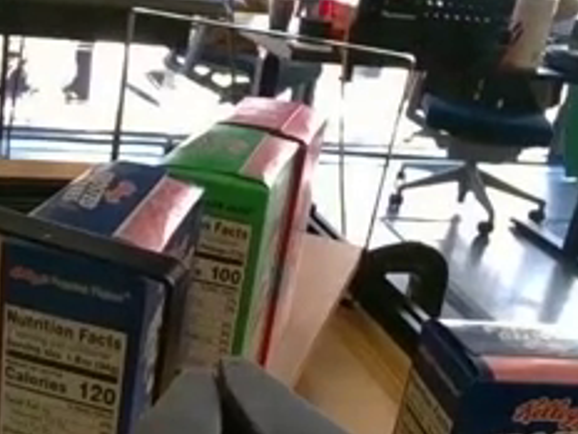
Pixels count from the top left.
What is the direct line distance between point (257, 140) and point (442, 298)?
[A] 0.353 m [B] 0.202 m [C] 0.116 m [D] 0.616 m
[A]
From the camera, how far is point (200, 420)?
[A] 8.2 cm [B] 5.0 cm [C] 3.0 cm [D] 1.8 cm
[A]
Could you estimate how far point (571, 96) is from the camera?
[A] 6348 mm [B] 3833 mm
[B]
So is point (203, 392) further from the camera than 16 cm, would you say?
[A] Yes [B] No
[B]
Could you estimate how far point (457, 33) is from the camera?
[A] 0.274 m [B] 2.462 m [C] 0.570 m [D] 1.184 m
[B]
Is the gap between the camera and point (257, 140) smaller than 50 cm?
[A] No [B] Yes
[B]
